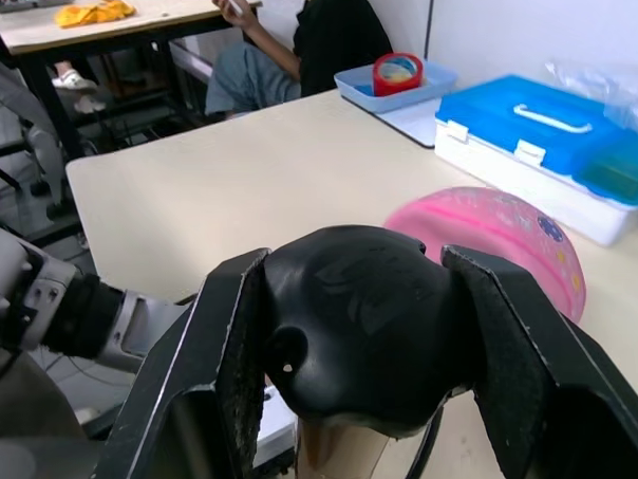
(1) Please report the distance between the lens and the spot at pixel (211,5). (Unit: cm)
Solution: 135.7
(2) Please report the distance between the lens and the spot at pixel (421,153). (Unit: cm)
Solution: 69.6
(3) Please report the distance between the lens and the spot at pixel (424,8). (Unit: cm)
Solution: 101.4
